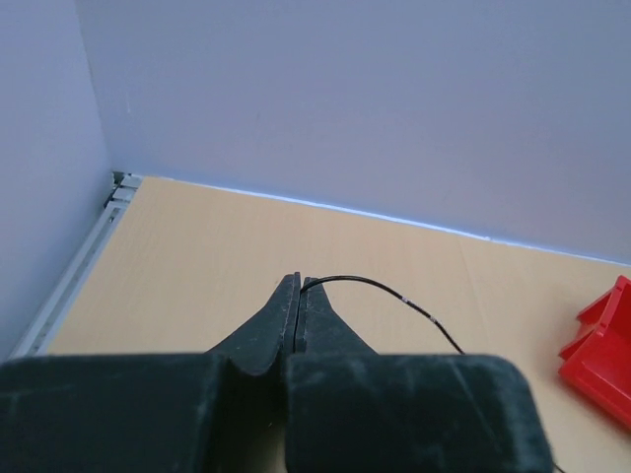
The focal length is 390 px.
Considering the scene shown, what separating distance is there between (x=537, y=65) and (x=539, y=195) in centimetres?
21.2

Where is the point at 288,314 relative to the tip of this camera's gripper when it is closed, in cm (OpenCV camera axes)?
(-0.2, 0.3, -4.6)

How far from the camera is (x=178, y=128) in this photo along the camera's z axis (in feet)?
1.74

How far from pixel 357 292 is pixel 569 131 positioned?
35.3cm

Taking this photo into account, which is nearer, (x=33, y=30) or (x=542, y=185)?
(x=33, y=30)

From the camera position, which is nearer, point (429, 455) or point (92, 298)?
point (429, 455)

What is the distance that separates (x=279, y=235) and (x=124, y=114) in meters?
0.27

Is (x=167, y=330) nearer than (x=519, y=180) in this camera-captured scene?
Yes

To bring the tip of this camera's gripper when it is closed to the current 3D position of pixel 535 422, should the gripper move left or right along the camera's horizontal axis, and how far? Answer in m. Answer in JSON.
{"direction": "right", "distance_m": 0.024}

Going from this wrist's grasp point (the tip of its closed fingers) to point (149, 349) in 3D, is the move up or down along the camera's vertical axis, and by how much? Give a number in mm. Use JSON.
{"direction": "down", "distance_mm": 96}

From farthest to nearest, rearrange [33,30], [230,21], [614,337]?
[614,337]
[230,21]
[33,30]

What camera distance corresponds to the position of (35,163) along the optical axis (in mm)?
403

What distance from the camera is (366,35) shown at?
1.418 feet

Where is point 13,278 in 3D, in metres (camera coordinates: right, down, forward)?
(-0.317, 0.038, 0.397)

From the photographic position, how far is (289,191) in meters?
0.60

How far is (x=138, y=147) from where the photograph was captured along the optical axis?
0.55 m

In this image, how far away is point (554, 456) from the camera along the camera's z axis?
41.7cm

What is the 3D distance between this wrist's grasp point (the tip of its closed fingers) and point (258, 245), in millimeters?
389

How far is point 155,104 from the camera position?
0.50 m

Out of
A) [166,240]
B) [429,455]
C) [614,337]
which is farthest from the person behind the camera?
[614,337]

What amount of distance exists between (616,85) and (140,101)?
0.59m

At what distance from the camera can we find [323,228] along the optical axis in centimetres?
58.2

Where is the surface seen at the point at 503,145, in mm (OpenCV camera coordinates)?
(254, -133, 527)

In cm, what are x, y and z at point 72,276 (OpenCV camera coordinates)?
(-29.4, 4.1, 45.7)

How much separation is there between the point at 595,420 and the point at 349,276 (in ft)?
1.12

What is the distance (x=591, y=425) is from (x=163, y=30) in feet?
2.23

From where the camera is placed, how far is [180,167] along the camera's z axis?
22.70 inches
